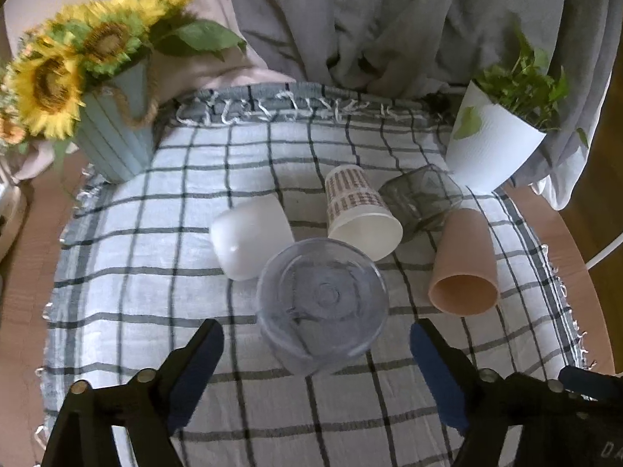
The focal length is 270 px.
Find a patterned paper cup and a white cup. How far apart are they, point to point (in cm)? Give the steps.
Patterned paper cup: pixel (359, 217), depth: about 22.2 cm
White cup: pixel (251, 232), depth: about 21.0 cm
Difference across the image: about 9.0 cm
Depth difference = 22.2 - 21.0 = 1.2 cm
Total distance = sqrt(difference across the image^2 + depth difference^2) = sqrt(9.0^2 + 1.2^2) = 9.1 cm
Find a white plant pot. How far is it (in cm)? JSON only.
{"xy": [481, 160], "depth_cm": 32.5}
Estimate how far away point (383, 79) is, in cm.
36.7
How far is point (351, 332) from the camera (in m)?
0.122
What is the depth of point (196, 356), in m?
0.085
